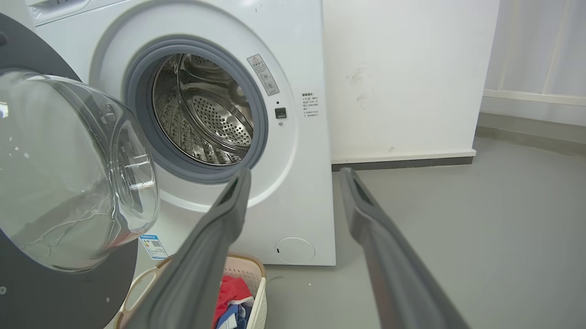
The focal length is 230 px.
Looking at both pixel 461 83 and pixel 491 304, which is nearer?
pixel 491 304

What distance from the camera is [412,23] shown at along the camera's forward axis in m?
0.834

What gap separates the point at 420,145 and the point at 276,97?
86.3cm

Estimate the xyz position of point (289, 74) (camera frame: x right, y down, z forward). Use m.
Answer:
(-0.004, -0.161, 0.418)

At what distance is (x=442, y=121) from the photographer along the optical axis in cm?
98.5

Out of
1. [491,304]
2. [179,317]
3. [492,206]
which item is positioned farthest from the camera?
[492,206]

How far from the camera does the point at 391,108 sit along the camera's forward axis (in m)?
0.990

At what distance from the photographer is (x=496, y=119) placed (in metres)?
1.297

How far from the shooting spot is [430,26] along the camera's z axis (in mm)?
831

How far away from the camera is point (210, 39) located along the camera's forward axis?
16.91 inches

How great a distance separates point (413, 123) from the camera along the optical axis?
1.005 m

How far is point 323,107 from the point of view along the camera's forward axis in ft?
1.423

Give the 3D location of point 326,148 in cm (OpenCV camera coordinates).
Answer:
(7.3, -2.8, 47.5)

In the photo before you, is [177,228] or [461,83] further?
[461,83]

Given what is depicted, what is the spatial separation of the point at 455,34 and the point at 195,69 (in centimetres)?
98.4

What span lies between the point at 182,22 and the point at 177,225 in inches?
20.50

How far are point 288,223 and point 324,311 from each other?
0.239m

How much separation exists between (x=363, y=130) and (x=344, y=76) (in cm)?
25.9

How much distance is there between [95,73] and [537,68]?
6.136 ft

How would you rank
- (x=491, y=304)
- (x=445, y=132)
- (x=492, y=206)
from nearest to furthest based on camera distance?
(x=491, y=304)
(x=492, y=206)
(x=445, y=132)

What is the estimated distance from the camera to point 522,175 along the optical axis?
3.020 feet

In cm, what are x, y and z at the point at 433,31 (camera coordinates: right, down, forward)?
(53.9, -49.4, 83.5)

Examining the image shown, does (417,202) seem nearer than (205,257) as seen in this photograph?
No
